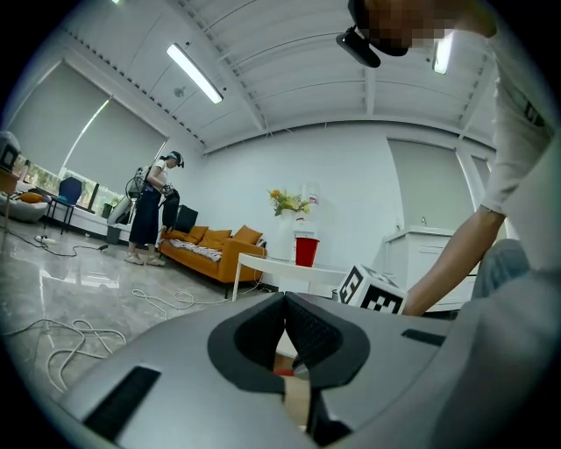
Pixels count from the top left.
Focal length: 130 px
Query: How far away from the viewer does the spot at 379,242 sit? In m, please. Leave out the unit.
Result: 1.25
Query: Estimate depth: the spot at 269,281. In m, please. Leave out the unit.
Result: 1.57
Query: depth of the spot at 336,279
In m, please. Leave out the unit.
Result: 0.24
